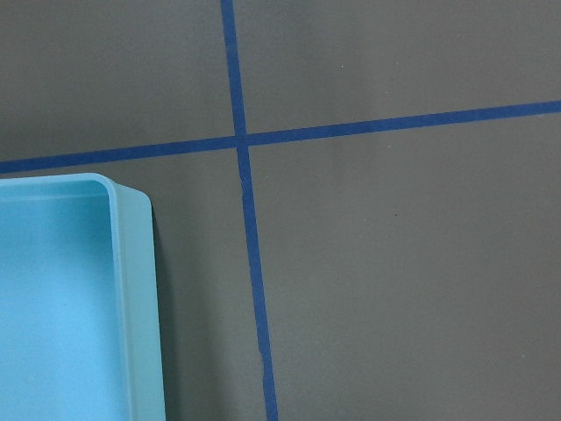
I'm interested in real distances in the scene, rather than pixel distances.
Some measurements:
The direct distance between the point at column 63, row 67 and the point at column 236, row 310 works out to 25.5 centimeters.
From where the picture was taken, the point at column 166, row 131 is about 34.7 centimeters away.
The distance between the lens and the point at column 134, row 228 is 28.3 centimeters.
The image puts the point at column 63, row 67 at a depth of 34.3 centimeters.
